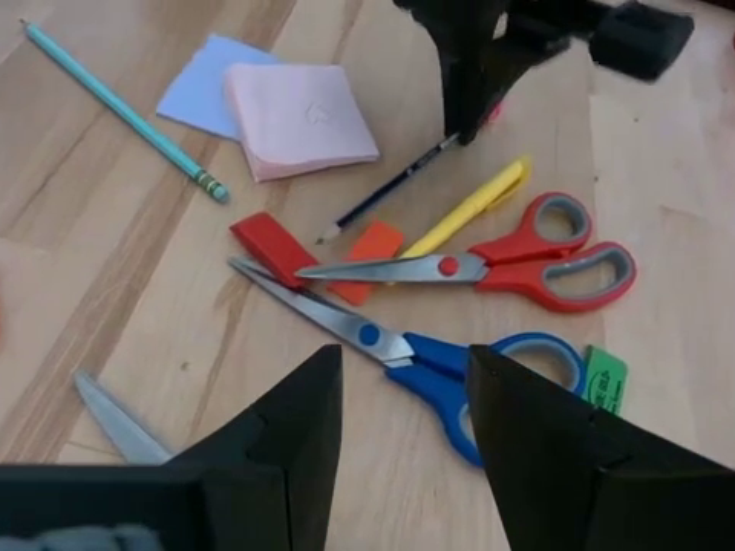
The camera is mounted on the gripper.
depth to the surface at (x=51, y=95) ... 282 millimetres
d_depth(the surface at (x=614, y=228), the surface at (x=351, y=435)) ... 97 millimetres
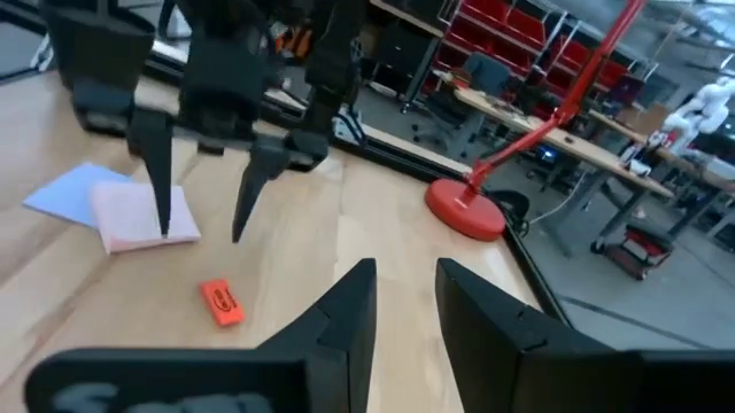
depth to the surface at (x=634, y=87) ... 3670 millimetres
d_depth(the surface at (x=372, y=252), the surface at (x=353, y=329)) ... 393 millimetres
